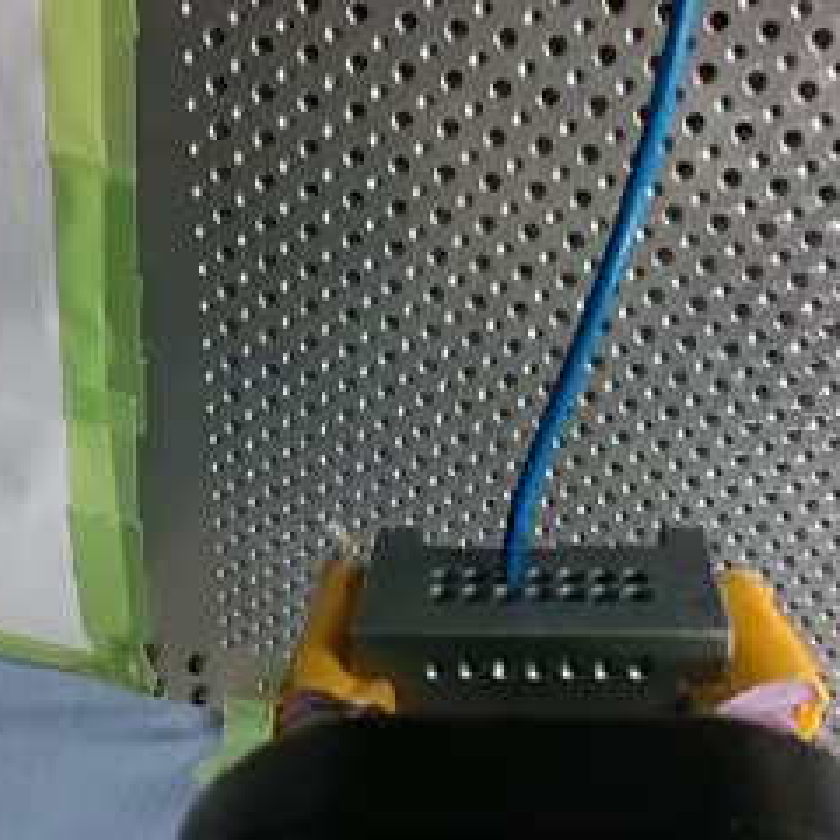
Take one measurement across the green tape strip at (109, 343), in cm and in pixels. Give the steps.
True size ≈ 4.1 cm
Edge pixels: (62, 345), (139, 343)
Size in pixels = √((139 − 62)² + (345 − 343)²) = 77 px
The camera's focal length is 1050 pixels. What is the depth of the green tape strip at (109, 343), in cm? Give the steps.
Distance = focal length × true size ÷ size in pixels = 1050 × 4.1 ÷ 77 = 55.9 cm
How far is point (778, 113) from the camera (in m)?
0.425
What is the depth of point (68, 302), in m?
0.525
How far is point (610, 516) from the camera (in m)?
0.556
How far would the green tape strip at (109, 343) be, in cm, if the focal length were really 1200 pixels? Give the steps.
Distance = focal length × true size ÷ size in pixels = 1200 × 4.1 ÷ 77 = 63.9 cm
